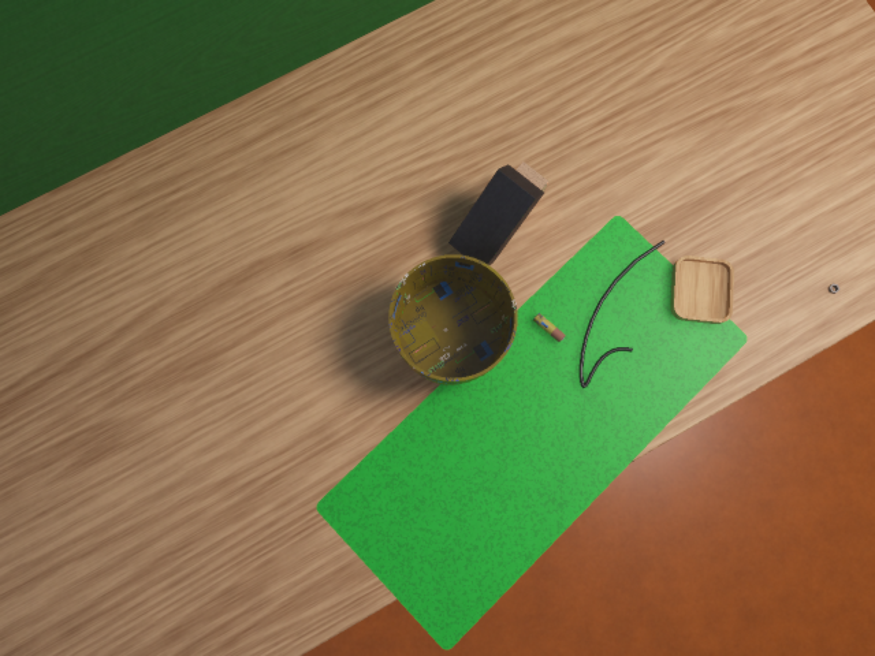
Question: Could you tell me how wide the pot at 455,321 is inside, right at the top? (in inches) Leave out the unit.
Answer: 6.2

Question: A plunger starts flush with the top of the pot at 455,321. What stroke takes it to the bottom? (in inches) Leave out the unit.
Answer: 4.2

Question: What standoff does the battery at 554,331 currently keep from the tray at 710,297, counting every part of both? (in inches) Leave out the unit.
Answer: 6.3

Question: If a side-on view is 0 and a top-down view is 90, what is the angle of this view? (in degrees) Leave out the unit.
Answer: 80

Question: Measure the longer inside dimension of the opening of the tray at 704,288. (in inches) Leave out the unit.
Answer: 3.3

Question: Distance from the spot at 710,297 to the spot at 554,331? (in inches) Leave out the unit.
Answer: 9.3

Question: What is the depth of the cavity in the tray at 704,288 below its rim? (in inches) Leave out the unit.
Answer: 0.4

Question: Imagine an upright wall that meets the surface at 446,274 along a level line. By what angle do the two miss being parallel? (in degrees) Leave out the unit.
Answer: 4

